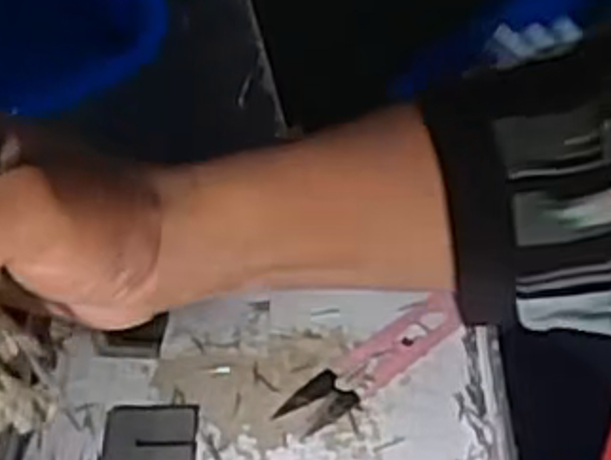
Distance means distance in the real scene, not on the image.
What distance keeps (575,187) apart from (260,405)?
19.0 centimetres

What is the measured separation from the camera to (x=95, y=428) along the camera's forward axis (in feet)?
1.644

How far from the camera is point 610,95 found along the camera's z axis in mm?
377

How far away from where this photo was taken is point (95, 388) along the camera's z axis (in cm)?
51.0

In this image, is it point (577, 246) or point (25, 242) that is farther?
point (577, 246)

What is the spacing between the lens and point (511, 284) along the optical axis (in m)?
0.392

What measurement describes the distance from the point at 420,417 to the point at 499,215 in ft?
0.490

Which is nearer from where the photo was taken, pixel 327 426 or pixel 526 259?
pixel 526 259

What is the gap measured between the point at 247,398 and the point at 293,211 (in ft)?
0.565

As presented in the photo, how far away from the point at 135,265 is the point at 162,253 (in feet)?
0.037

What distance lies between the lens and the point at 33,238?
0.301m

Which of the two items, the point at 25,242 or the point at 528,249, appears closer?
the point at 25,242

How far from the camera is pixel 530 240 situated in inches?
15.00

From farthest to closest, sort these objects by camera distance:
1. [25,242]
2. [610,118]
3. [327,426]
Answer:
1. [327,426]
2. [610,118]
3. [25,242]

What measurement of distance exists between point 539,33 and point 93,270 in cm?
69.0

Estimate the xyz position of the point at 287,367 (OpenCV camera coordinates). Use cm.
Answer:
(-0.8, 6.1, 51.7)

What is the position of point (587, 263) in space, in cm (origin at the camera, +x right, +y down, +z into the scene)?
(9.5, 1.1, 39.4)

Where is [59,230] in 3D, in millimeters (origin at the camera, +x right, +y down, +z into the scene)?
(-65, 0, 305)

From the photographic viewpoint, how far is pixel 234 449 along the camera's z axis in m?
0.491

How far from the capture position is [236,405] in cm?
50.5

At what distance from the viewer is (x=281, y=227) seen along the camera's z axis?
1.172 feet

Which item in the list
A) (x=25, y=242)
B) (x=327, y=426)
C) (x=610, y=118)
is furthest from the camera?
(x=327, y=426)
